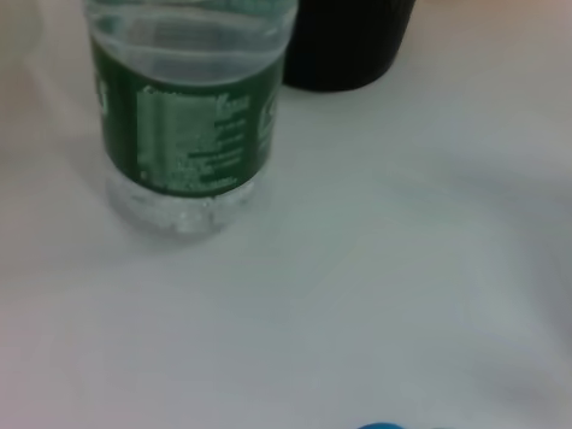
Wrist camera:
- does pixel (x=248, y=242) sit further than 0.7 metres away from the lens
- No
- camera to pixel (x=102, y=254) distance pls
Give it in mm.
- 261 millimetres
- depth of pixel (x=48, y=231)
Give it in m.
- 0.263 metres
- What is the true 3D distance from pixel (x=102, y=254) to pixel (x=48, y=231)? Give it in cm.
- 2.1 centimetres
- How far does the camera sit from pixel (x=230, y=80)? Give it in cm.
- 20.8 centimetres
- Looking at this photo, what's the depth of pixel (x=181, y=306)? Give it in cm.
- 25.3 centimetres
